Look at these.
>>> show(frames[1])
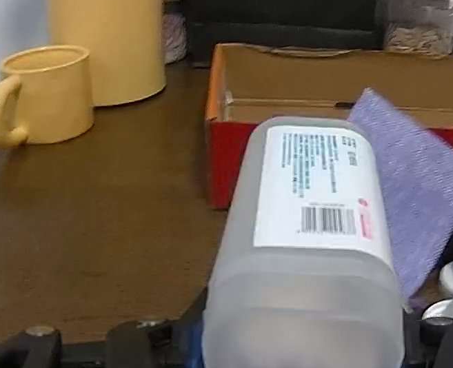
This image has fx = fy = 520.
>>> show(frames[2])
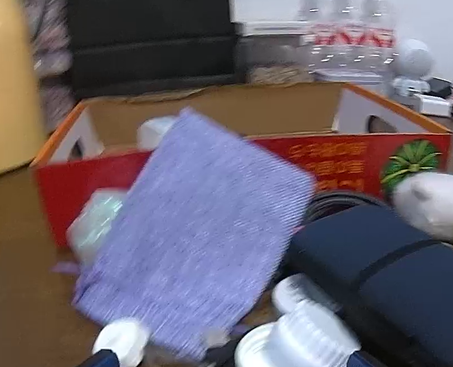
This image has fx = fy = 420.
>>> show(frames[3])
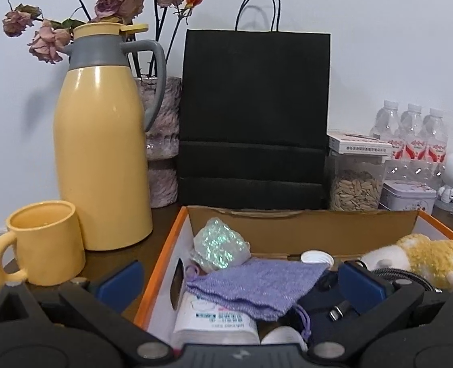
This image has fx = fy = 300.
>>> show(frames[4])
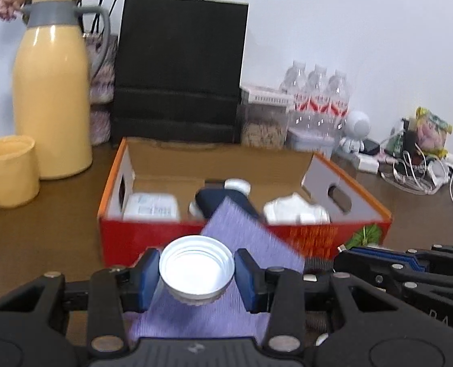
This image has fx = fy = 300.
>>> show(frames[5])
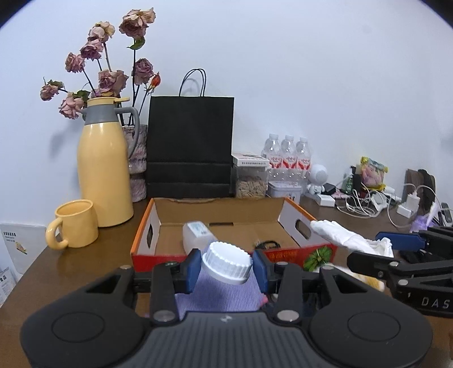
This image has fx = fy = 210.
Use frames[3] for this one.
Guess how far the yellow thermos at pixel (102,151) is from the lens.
36.0 centimeters.
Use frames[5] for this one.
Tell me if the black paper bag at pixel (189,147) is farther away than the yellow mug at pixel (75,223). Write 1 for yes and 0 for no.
1
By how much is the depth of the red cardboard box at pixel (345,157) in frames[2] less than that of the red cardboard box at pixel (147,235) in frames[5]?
5.0 centimeters.
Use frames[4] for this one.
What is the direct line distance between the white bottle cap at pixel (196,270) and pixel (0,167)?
33.7 centimeters.
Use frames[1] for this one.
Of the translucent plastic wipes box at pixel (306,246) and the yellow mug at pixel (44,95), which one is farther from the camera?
The yellow mug.
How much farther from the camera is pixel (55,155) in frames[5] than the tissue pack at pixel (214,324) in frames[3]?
39.7 centimeters.
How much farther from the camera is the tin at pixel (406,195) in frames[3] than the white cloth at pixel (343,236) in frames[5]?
31.3 centimeters.
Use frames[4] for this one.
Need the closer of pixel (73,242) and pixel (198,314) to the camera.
Pixel (198,314).
